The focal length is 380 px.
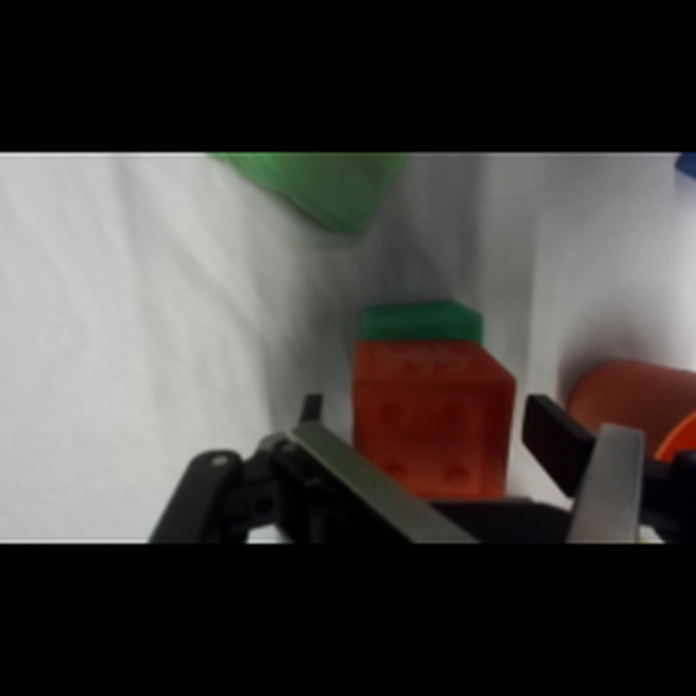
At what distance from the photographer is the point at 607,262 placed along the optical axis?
218mm

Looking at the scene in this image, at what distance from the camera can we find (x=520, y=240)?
215 mm

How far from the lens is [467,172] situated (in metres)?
0.206

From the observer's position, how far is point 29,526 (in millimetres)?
260

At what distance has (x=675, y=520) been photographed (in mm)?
98

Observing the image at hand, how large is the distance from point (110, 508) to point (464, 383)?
0.260 m

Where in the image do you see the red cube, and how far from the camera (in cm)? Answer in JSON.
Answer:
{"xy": [433, 424], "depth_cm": 12.6}

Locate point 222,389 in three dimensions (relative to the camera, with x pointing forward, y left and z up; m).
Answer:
(0.236, 0.080, -0.024)

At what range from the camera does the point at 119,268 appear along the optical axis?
0.716 feet

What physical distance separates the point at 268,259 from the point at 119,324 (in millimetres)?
99

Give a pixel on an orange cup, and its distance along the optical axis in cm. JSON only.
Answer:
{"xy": [622, 396], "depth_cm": 19.6}

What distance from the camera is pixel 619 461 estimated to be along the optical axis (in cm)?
9.4

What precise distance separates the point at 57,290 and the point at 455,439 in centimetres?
23.7

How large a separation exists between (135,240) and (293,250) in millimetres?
90

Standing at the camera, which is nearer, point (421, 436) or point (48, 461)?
point (421, 436)

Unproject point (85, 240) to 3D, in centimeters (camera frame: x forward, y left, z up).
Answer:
(21.4, 15.1, 6.4)

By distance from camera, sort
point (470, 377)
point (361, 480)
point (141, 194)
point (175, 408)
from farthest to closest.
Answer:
point (175, 408) → point (141, 194) → point (470, 377) → point (361, 480)

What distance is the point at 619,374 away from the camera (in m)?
0.212

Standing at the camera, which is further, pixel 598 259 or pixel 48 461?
pixel 48 461
